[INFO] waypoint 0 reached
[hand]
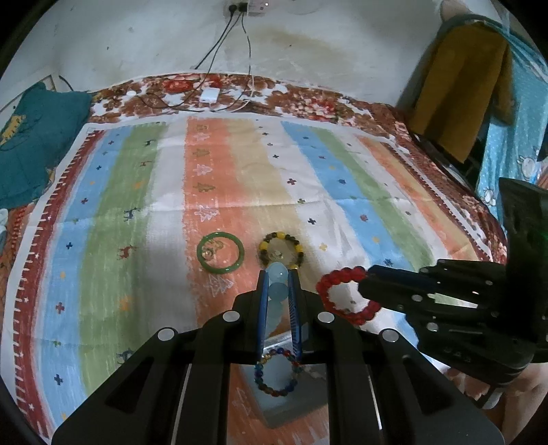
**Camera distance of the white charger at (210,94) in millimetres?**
698mm

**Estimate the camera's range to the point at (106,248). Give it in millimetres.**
256mm

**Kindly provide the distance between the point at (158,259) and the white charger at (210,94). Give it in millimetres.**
722mm

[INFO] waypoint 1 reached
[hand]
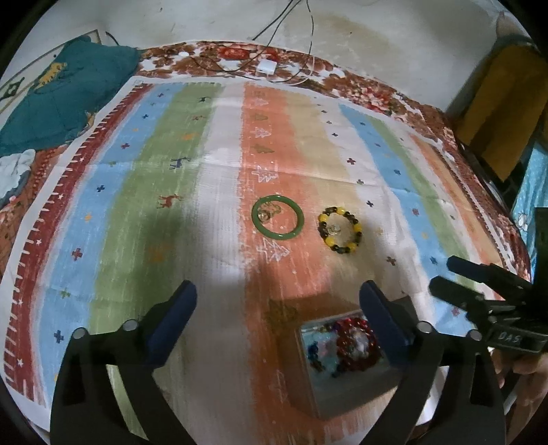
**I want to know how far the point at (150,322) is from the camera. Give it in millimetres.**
67mm

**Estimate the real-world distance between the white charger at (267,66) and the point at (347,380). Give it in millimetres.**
934mm

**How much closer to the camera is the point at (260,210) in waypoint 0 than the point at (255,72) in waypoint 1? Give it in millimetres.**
226mm

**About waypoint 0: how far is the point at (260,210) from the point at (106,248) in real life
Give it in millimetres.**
287mm

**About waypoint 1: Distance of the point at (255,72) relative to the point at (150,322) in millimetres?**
819mm

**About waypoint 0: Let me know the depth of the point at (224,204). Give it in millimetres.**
380mm

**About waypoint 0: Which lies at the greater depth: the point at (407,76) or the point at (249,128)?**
the point at (407,76)

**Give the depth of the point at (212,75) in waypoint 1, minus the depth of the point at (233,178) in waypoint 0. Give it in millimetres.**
111mm

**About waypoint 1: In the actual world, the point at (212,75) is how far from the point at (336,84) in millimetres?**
493mm

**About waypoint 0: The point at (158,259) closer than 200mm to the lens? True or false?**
false

